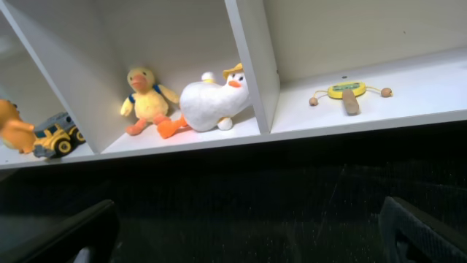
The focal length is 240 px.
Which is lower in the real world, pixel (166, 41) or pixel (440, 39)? Pixel (440, 39).
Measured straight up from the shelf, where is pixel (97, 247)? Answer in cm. 9.8cm.
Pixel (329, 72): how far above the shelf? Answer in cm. 0.0cm.
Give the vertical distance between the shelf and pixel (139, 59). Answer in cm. 12.0cm.
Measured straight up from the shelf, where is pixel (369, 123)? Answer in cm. 0.0cm.
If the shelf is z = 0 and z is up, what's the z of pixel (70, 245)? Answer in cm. 10.9cm.
